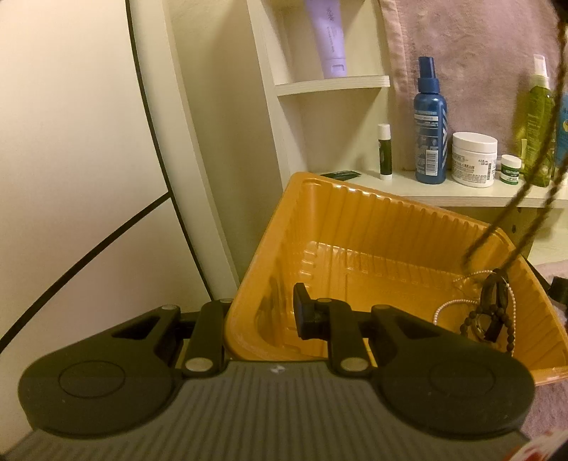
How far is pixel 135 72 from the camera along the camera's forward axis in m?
0.32

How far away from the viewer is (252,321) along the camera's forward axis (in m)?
0.10

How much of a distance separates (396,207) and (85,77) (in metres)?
0.41

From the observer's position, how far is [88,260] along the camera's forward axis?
266mm

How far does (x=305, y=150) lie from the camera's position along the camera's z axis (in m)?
0.37

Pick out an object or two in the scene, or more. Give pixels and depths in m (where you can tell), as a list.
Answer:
- green spray bottle (540,124)
- pearl bracelet (448,303)
- white shelf (444,193): 0.258 m
- orange plastic tray (355,227): 0.271 m
- pink towel (462,53): 0.220 m
- white cream jar (474,160): 0.239 m

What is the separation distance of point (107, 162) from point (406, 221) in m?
0.37

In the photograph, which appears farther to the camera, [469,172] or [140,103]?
[140,103]

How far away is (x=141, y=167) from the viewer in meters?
0.35

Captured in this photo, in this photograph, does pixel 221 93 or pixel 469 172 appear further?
pixel 221 93

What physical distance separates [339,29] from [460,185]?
23.4cm

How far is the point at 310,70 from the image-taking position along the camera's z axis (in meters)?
0.31

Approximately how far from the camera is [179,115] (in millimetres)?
354

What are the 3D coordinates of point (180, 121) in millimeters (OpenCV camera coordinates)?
(-142, -158, 359)

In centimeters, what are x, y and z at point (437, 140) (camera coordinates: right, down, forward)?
(18.6, -9.9, 25.2)

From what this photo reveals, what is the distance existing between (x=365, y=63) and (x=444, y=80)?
108mm

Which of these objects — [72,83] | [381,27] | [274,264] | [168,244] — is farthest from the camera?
[168,244]

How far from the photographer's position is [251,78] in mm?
341
